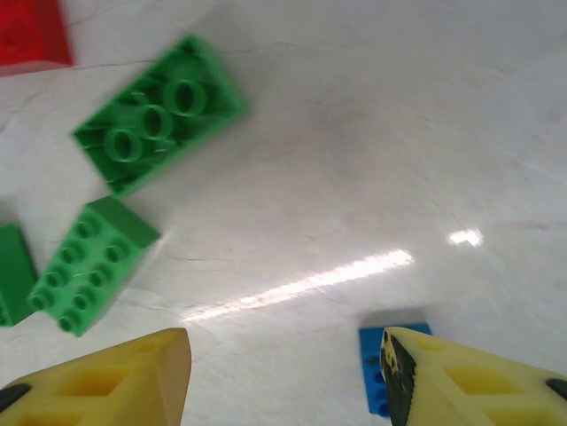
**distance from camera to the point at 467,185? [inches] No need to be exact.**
5 in

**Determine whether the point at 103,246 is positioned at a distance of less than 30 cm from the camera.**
Yep

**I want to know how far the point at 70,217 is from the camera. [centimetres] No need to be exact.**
17 cm

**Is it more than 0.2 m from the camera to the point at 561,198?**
Nope

